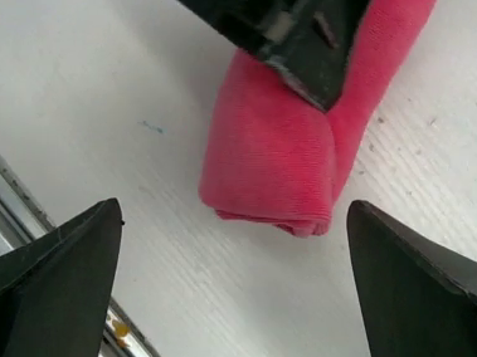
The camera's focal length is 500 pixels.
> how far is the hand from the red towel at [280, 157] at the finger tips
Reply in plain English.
That's about 6.3 centimeters.
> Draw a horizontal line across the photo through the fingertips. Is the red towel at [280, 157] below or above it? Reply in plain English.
In the photo, the red towel at [280, 157] is above the fingertips.
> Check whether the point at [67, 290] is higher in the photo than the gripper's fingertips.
No.
